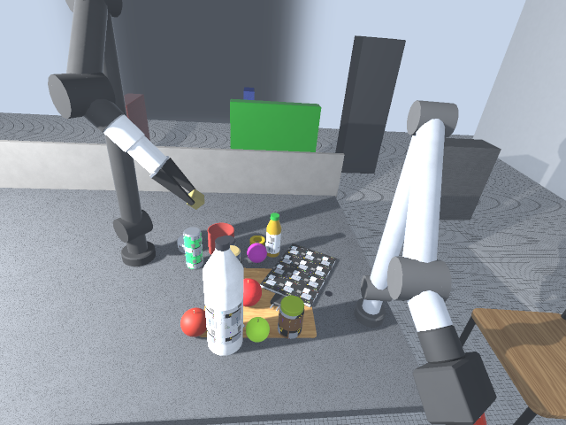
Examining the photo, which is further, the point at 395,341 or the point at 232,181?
the point at 232,181

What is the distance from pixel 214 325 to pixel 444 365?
0.483m

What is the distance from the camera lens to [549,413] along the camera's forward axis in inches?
39.32

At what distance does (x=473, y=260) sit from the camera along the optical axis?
7.994 feet

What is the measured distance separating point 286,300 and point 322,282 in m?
0.230

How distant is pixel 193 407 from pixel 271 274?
44.1 cm

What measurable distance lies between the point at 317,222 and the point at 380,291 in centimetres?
54.3

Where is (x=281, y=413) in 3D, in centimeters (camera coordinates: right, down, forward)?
(-0.3, 42.3, 66.5)

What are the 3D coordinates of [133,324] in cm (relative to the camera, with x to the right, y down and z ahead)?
(-39.0, 29.2, 82.7)

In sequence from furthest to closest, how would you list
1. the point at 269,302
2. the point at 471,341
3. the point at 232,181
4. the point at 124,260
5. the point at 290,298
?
the point at 471,341, the point at 232,181, the point at 124,260, the point at 269,302, the point at 290,298

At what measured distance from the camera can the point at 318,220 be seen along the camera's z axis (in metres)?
1.342

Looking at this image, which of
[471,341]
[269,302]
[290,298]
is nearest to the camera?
[290,298]

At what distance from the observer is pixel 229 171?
144.4 cm

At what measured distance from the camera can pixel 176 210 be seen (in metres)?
1.331

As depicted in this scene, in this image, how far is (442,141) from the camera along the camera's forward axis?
0.567m

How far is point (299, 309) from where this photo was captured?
30.79 inches

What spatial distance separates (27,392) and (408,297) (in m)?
0.786

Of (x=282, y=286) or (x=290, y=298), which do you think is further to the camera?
(x=282, y=286)

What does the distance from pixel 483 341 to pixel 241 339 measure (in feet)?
5.368

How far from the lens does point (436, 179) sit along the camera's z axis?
527 mm

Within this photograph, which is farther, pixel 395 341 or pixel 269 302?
pixel 269 302

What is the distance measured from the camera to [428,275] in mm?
449

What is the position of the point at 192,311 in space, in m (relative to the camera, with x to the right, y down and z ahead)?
(-0.228, 0.248, 0.797)
